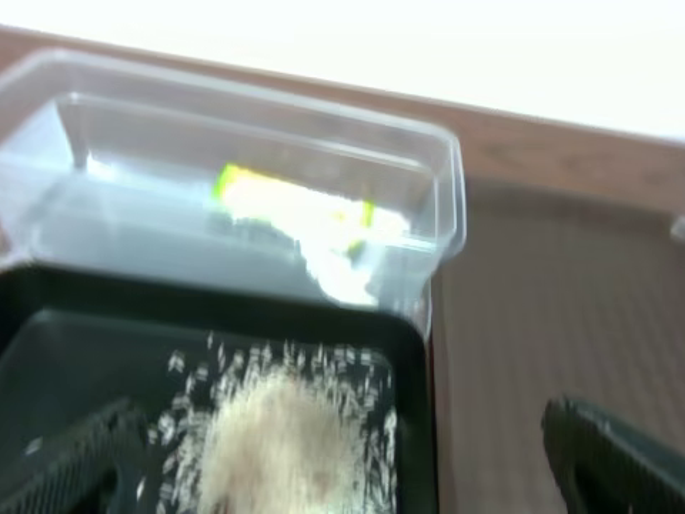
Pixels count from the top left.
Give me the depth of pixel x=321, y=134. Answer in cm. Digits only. 37.2
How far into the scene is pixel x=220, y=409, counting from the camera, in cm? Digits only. 28.3
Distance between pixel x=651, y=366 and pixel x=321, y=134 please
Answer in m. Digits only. 0.314
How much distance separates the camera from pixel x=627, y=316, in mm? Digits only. 385
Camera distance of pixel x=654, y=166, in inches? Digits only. 22.2
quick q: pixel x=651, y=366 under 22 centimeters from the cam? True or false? False.
